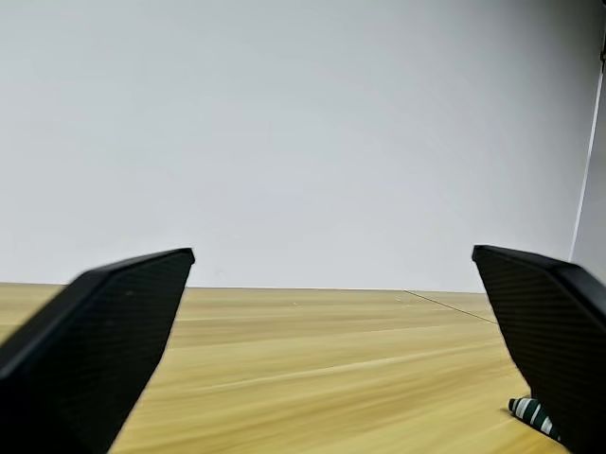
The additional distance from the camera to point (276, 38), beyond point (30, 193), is 6.0 in.
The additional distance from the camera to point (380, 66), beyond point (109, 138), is 9.5 in.
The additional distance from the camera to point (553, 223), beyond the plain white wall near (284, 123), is 21.7 in.
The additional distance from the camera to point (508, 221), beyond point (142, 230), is 20.9 in.
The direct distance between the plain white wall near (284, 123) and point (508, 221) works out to 40.9 in.
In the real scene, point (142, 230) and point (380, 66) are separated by 32.4 in, point to point.
